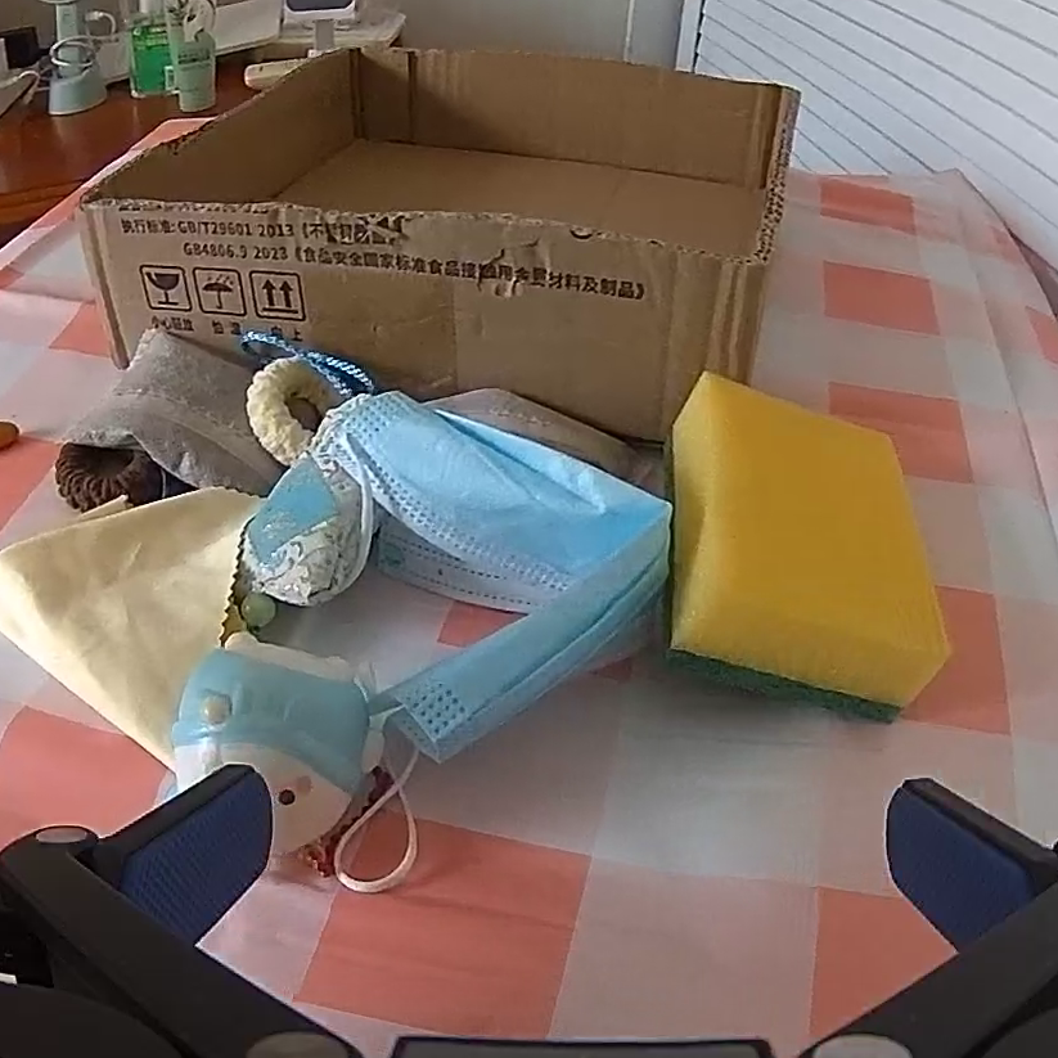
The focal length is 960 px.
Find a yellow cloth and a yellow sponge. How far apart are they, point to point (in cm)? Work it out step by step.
Yellow cloth: pixel (117, 602), depth: about 24.5 cm
Yellow sponge: pixel (804, 585), depth: about 22.9 cm
Gap in the image plane: about 18.4 cm
Depth gap = 24.5 - 22.9 = 1.6 cm
Total distance = sqrt(gap in the image plane^2 + depth gap^2) = sqrt(18.4^2 + 1.6^2) = 18.5 cm
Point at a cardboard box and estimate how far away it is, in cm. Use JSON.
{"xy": [561, 232], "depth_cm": 27.4}
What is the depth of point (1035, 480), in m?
0.333
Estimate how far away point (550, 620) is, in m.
0.221
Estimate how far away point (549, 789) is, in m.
0.231
